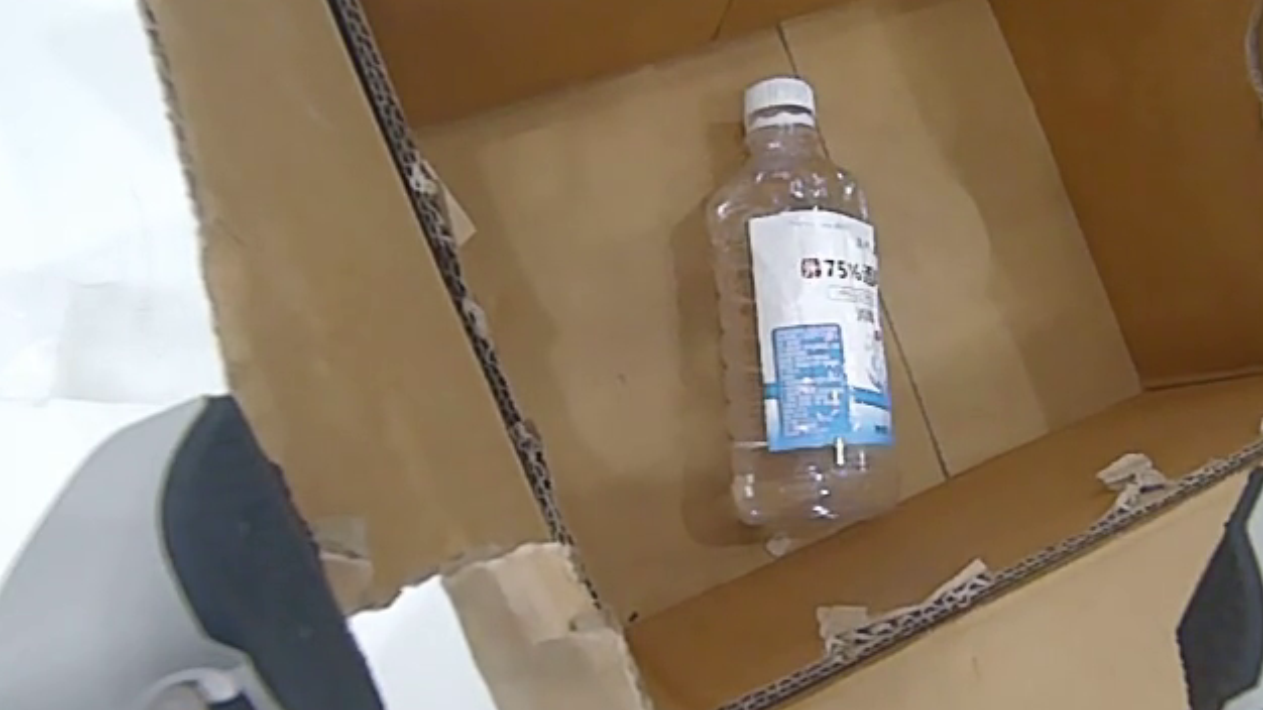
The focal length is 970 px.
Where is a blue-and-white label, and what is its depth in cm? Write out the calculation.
Position in the image: (814, 263)
Edges: (810, 212), (830, 445)
Apparent size = √((830 - 810)² + (445 - 212)²) = 234 px
Real size ≈ 9.0 cm
Distance from the camera = focal length × real size / apparent size = 970 × 9.0 / 234 = 37.3 cm
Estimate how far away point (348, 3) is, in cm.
24.0
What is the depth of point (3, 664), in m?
0.080
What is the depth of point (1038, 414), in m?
0.458
